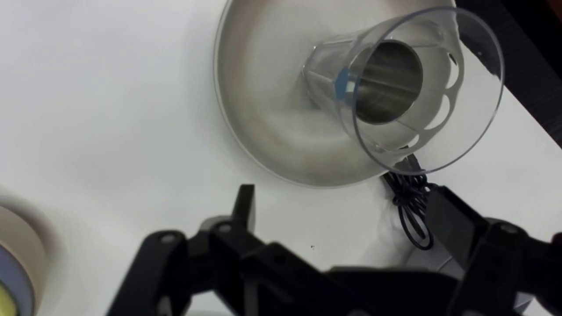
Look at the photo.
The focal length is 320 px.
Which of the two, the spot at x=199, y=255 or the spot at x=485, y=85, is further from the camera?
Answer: The spot at x=485, y=85.
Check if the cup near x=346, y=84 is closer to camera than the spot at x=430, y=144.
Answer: Yep
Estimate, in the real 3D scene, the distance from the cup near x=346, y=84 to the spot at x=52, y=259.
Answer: Looks like 0.347 m.
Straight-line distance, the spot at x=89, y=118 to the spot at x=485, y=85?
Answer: About 0.317 m, straight-line.
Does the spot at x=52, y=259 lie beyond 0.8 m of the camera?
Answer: Nope
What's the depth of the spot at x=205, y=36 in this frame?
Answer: 0.291 m.
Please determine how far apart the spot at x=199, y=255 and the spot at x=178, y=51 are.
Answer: That's roughly 0.232 m.
